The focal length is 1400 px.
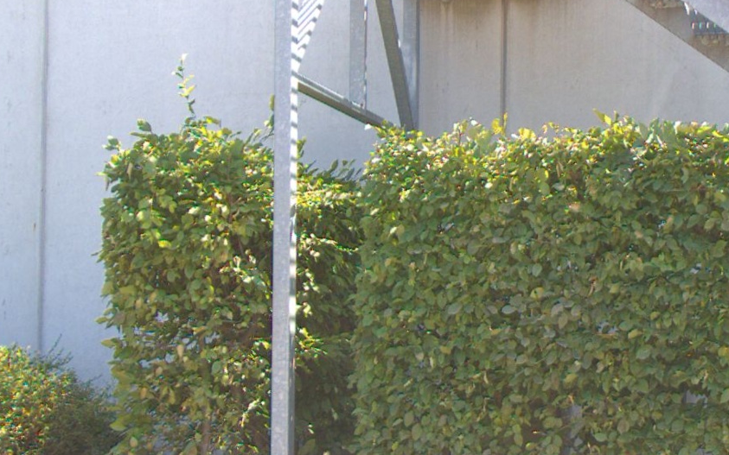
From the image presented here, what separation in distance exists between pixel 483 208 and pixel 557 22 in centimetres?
263

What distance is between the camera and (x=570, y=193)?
552cm

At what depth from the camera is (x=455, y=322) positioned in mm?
5637

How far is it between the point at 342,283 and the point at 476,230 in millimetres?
1343

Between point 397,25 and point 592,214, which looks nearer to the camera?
point 592,214

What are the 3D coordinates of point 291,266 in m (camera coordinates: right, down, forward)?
(-0.30, 0.16, 5.99)

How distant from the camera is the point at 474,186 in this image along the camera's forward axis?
569cm

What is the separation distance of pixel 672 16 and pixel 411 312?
199 centimetres

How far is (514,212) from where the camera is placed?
5576 millimetres

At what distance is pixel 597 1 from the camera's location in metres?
7.84

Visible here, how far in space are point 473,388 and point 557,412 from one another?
0.35 metres

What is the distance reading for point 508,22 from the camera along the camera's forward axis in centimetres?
806

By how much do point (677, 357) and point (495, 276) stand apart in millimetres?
802

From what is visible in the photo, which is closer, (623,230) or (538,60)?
(623,230)

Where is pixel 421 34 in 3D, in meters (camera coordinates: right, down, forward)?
(0.33, -1.05, 8.04)

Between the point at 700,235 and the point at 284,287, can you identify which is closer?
the point at 700,235

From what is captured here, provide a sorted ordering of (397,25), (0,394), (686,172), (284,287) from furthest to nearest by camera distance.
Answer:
(397,25) → (0,394) → (284,287) → (686,172)

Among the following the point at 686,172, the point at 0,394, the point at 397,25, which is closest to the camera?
the point at 686,172

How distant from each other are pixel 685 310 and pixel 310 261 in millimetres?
1984

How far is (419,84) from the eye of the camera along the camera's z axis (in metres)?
8.00

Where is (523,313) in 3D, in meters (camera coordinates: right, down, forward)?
(0.65, 0.34, 5.64)

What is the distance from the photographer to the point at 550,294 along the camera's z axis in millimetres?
5483

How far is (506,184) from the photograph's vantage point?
5.65 m
